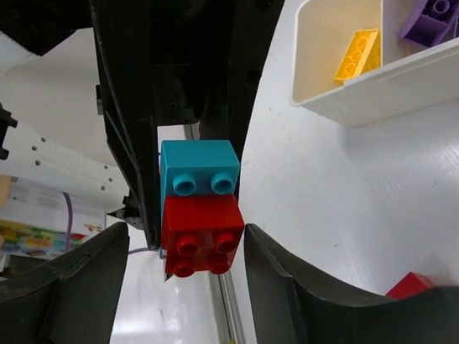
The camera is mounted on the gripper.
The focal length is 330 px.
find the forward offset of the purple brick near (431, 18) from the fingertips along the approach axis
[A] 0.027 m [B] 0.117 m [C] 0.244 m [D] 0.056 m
C
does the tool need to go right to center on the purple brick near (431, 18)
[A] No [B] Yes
B
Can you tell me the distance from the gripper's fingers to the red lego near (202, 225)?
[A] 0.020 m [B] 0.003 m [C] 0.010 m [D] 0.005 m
A
